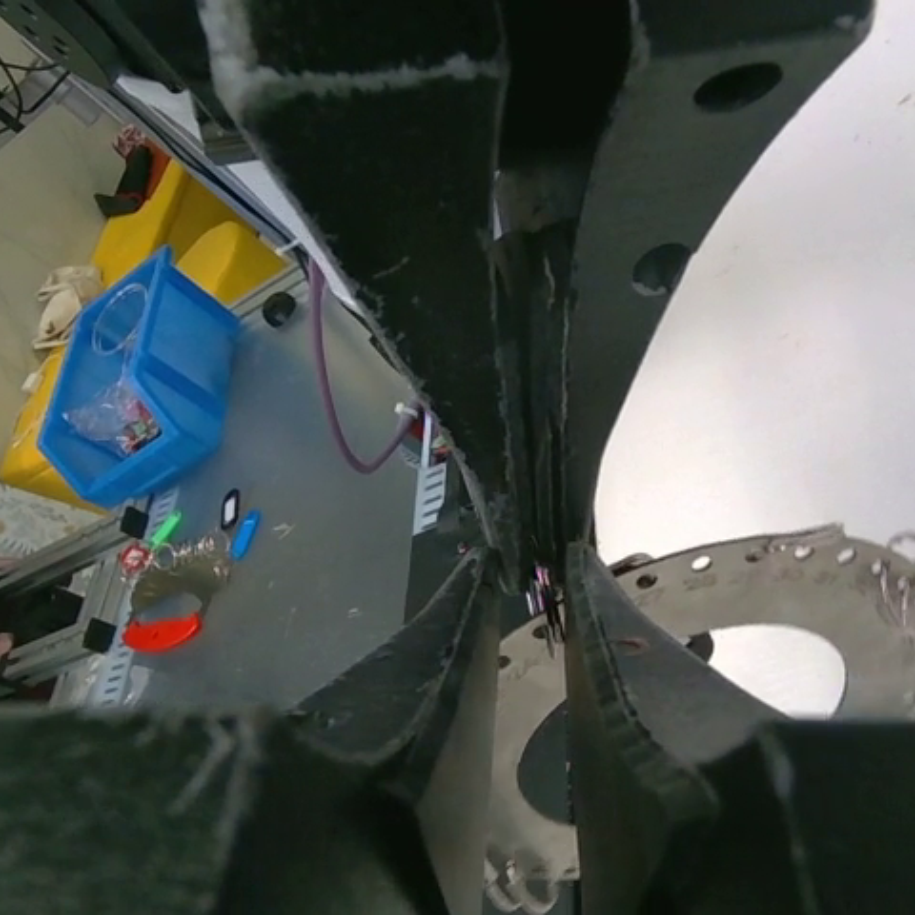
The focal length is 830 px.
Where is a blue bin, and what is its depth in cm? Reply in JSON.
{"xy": [170, 328], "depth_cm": 83.8}
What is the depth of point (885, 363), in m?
0.45
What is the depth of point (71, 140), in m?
3.03
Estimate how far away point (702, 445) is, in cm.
49.3
